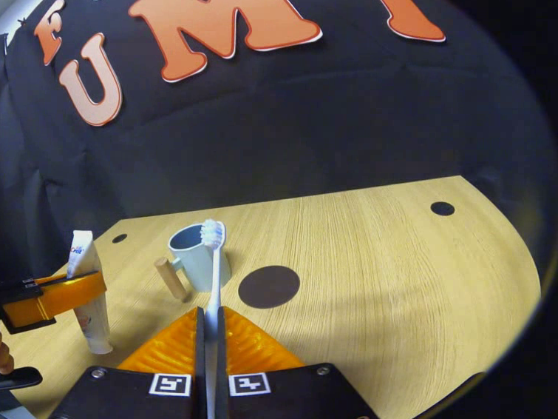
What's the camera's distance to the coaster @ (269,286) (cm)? 32.3
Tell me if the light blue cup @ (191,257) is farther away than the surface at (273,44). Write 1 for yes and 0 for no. 0
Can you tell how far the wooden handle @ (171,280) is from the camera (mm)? 271
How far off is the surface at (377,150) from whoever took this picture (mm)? 472
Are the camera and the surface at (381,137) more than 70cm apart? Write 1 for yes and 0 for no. 0
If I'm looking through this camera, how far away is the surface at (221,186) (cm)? 60.3
